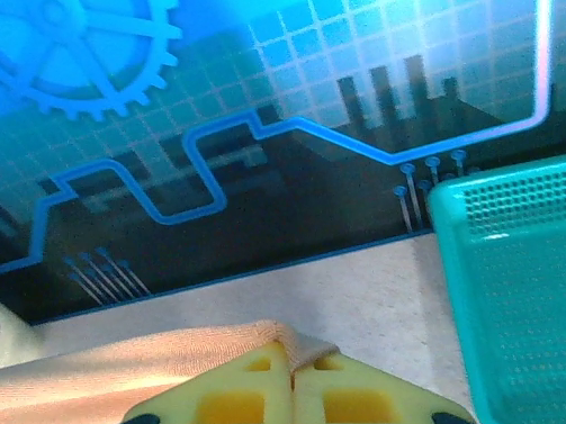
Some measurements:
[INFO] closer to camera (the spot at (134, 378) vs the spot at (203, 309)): The spot at (134, 378).
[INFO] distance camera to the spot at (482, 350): 46cm.
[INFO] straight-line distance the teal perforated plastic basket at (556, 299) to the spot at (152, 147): 58cm.
